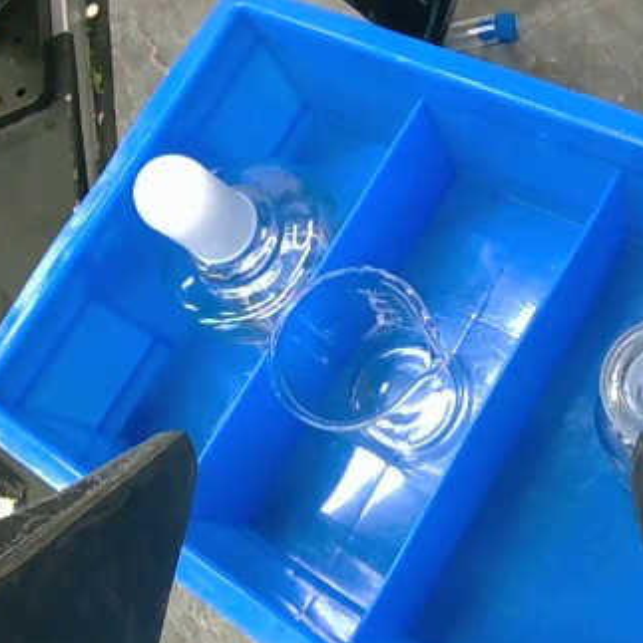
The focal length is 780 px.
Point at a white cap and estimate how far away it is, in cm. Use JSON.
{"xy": [188, 204], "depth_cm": 26.2}
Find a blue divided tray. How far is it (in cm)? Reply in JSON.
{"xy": [466, 598], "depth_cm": 29.2}
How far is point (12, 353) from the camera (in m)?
0.288
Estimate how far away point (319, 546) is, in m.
0.313
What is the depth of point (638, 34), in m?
0.351
